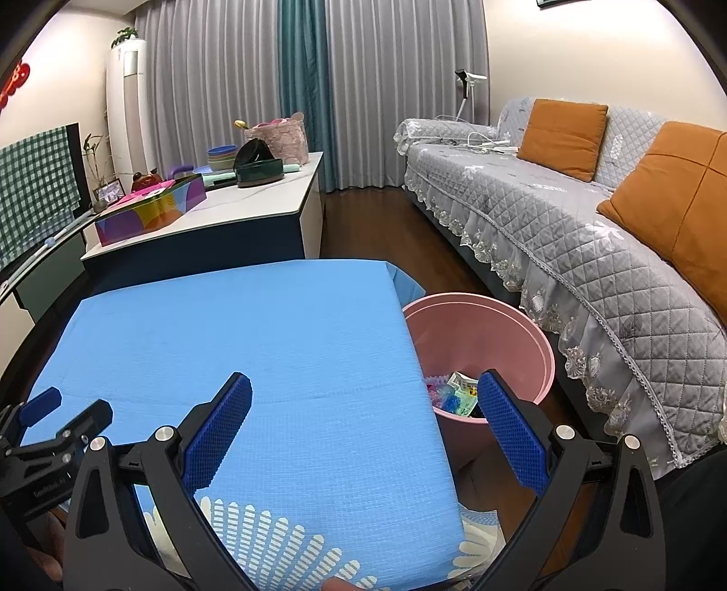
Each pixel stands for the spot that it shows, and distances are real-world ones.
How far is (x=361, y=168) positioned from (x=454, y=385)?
202.5 cm

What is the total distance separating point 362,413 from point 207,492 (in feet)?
0.546

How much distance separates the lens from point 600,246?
0.357 m

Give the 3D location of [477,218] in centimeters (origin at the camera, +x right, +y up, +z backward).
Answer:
(36.4, 25.4, -81.2)

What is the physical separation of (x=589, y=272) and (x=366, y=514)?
0.516 m

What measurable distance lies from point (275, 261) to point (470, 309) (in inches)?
13.98

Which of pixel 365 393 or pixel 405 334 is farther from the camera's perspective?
pixel 405 334

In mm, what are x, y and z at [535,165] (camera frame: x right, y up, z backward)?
(793, 615, -1006)

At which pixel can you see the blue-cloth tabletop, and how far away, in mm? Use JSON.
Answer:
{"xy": [236, 328], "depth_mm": 353}

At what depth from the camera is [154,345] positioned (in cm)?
32.2

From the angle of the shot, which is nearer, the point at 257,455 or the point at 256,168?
the point at 257,455

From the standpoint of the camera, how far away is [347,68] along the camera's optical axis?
5.234 feet

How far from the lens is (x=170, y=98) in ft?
4.735

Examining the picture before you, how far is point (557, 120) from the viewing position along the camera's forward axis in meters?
0.872

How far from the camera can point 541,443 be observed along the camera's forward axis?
0.061 metres

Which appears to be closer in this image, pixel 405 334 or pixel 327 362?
pixel 327 362

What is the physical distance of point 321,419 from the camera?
0.242 m

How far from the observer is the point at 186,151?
175.7 cm
